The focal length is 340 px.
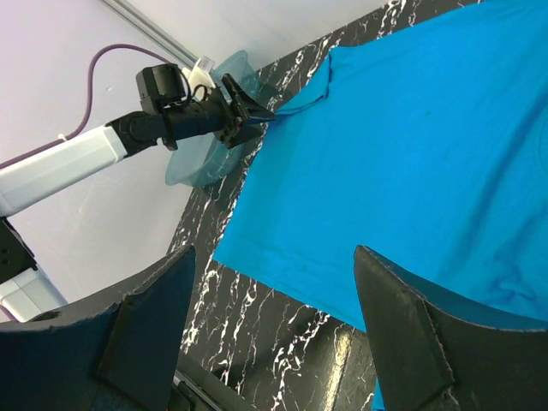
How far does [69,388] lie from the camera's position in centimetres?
6.2

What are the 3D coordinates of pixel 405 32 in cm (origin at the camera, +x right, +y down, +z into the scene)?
(20.5, -28.4, 53.2)

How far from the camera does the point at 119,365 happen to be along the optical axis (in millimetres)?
78

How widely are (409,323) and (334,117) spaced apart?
1.728ft

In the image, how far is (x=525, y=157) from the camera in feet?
1.07

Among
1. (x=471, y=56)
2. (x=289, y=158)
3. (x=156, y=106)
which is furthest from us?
(x=289, y=158)

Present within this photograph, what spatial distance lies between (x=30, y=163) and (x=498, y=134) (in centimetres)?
56.0

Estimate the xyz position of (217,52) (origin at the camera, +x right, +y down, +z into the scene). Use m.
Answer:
(-0.159, -0.417, 0.889)

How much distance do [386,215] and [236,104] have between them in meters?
0.34

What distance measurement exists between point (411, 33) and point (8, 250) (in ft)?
2.09

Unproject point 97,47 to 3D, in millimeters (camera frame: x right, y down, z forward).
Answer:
(-429, -385, 789)

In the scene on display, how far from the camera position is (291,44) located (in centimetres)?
78.4

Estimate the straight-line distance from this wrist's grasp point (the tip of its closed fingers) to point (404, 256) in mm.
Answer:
271

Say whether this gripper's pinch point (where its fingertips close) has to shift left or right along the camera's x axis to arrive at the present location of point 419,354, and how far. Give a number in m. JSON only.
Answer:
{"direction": "right", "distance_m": 0.037}

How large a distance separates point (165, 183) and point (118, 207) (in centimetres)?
13.2

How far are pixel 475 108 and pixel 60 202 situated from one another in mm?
814

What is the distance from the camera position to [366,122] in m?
0.51

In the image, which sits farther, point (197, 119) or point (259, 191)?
point (259, 191)

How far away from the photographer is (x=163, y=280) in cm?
10.7

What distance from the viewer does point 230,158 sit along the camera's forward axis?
76.7cm

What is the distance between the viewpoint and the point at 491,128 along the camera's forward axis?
14.33 inches

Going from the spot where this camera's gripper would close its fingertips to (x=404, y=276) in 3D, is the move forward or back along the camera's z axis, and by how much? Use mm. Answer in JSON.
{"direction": "back", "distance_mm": 46}

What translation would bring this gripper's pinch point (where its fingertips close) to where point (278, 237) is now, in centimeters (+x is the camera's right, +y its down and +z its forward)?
(0.4, 2.7, 39.9)

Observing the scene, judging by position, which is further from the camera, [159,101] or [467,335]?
[159,101]

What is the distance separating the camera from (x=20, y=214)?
0.70 m

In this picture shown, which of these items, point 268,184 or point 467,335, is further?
point 268,184

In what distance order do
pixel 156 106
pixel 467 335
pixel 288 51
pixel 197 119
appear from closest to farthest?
pixel 467 335
pixel 156 106
pixel 197 119
pixel 288 51
